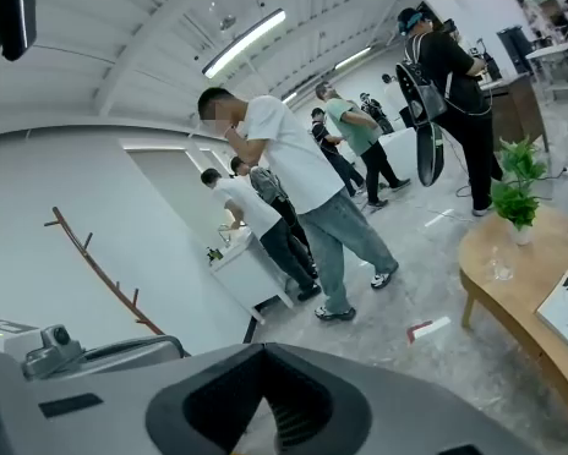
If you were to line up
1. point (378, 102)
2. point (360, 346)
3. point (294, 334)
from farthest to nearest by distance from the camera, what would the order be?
point (378, 102) → point (294, 334) → point (360, 346)

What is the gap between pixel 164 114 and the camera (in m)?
2.50

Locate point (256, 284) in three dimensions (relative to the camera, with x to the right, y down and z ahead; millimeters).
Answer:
(-260, 542, 1692)

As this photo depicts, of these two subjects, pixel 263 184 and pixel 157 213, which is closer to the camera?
pixel 157 213

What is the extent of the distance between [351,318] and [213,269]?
1305 millimetres

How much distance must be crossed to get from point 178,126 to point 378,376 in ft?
12.22

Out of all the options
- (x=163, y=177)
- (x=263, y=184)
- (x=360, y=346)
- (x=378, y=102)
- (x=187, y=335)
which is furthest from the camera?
(x=378, y=102)

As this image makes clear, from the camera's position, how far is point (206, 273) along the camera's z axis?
1.66 m

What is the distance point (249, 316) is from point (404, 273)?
151.6cm

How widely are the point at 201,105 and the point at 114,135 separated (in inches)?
68.11

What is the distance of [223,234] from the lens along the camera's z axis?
2209 mm

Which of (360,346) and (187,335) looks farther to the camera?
(187,335)

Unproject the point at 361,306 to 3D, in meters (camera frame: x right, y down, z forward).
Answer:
(0.582, 0.562, 1.239)

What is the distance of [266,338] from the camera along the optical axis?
1.52 metres

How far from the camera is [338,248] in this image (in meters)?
1.19

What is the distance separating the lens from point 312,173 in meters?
0.97

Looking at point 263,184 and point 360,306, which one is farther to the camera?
point 263,184

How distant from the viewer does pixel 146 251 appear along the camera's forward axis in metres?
1.25

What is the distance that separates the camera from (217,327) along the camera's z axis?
4.536 ft

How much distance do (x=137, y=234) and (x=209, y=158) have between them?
120.17 inches

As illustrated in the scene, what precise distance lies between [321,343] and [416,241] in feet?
3.81

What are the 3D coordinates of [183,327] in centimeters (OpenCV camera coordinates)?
(-74.8, 72.8, 112.6)

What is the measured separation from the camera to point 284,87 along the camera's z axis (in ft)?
14.84
